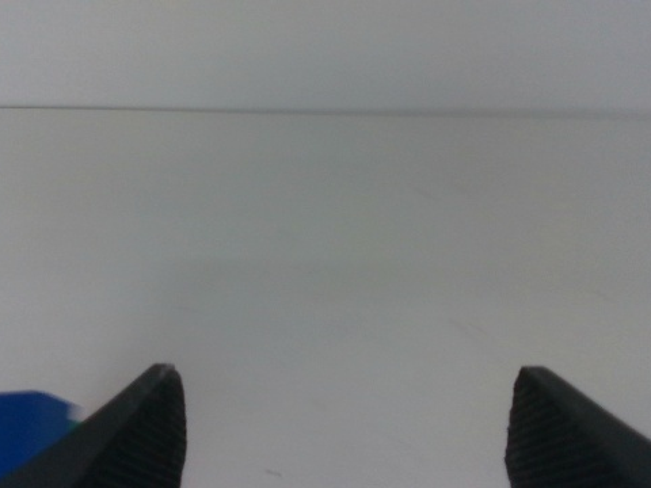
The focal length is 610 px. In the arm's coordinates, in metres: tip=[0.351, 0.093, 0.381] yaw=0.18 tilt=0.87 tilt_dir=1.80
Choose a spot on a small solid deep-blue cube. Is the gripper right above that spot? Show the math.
Small solid deep-blue cube: pixel (10, 424)
Where the gripper would land: below the picture
Gap right in the picture ≈ -0.198 m
Gap up in the picture ≈ 0.056 m
Picture right, in the arm's axes = (cos(yaw), sin(yaw)) = (cos(0.18), sin(0.18)) = (0.984, 0.179)
Picture up, in the arm's axes = (-sin(yaw), cos(yaw)) = (-0.179, 0.984)
Move = gap right × picture right + gap up × picture up = -0.198 × (0.984, 0.179) + 0.056 × (-0.179, 0.984) = (-0.205, 0.020) m
Goal = tip + move = (0.351, 0.093) + (-0.205, 0.020) = (0.146, 0.113) m
Length of the move = √((-0.205)² + 0.020²) = 0.206 m
Lined up (within 0.02 m)? 0.206 ≥ 0.02, so no
